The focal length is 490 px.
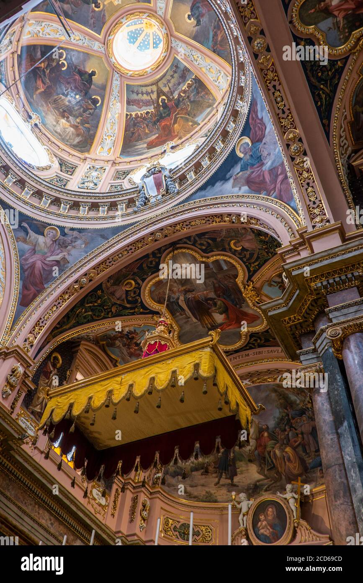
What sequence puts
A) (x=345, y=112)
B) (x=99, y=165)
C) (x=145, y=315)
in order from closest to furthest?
(x=345, y=112), (x=145, y=315), (x=99, y=165)

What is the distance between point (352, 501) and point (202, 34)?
10.7 m

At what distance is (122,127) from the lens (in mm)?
12883

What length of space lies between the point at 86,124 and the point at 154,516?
972 centimetres

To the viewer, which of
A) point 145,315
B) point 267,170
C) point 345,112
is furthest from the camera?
point 145,315

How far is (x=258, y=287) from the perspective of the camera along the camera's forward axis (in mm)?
9250

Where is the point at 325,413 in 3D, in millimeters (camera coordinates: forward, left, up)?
(4934, -1448, -1227)

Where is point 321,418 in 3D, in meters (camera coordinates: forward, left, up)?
(4.94, -1.41, -1.27)

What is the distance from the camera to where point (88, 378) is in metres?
6.34

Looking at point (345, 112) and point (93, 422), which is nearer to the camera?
point (93, 422)

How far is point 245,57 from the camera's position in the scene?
29.5 ft

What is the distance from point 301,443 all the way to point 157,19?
10.8m

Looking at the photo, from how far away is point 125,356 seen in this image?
1098cm

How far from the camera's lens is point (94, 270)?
935cm

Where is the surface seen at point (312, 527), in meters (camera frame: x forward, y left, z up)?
(9.32, -2.50, -4.48)

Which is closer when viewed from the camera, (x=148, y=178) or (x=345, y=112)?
(x=345, y=112)

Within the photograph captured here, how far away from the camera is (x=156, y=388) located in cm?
559

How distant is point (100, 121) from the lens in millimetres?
13016

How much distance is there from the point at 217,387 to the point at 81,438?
2225 millimetres

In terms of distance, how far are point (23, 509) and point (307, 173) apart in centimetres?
662

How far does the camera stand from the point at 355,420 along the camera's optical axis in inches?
181

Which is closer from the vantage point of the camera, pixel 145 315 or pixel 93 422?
pixel 93 422
